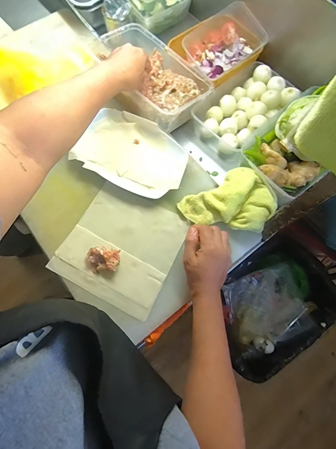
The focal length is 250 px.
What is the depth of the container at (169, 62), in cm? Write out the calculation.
Edges: (100, 37), (191, 117)
Actual size ≈ 27.9 cm
Size in pixels = √((191 − 100)² + (117 − 37)²) = 121 px
Depth = focal length × actual size ÷ size in pixels = 250 × 27.9 ÷ 121 = 57.6 cm
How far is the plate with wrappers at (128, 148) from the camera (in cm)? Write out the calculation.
Edges: (86, 129), (182, 177)
Actual size ≈ 23.0 cm
Size in pixels = √((182 − 86)² + (177 − 129)²) = 107 px
Depth = focal length × actual size ÷ size in pixels = 250 × 23.0 ÷ 107 = 53.7 cm
